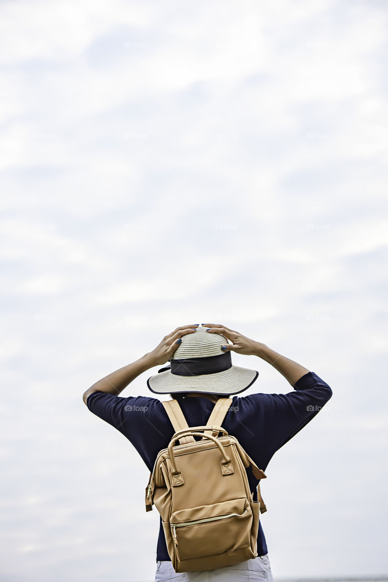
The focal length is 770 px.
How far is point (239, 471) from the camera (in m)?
2.26
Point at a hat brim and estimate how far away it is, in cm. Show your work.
Location: (204, 382)
Endpoints: (147, 384), (256, 378)
Span in the image = √((256 − 147)² + (384 − 378)²) = 109 px
Actual span ≈ 35.3 cm
Depth = focal length × actual span ÷ span in the image = 770 × 35.3 ÷ 109 = 249.4 cm
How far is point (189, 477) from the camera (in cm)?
224.3
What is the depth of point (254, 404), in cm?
237.4
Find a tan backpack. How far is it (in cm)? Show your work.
Location: (205, 494)
Endpoints: (176, 400), (215, 568)
Span in the image = √((215 − 176)² + (568 − 400)²) = 172 px
Actual span ≈ 50.2 cm
Depth = focal length × actual span ÷ span in the image = 770 × 50.2 ÷ 172 = 224.7 cm
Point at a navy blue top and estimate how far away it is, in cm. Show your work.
Location: (238, 421)
Endpoints: (95, 413), (317, 413)
Span in the image = 317 − 95 = 222 px
Actual span ≈ 68.9 cm
Depth = focal length × actual span ÷ span in the image = 770 × 68.9 ÷ 222 = 239.0 cm
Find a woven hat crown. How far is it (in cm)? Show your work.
Location: (199, 345)
Endpoints: (173, 352), (226, 339)
Span in the image = √((226 − 173)² + (352 − 339)²) = 55 px
Actual span ≈ 17.8 cm
Depth = focal length × actual span ÷ span in the image = 770 × 17.8 ÷ 55 = 249.2 cm
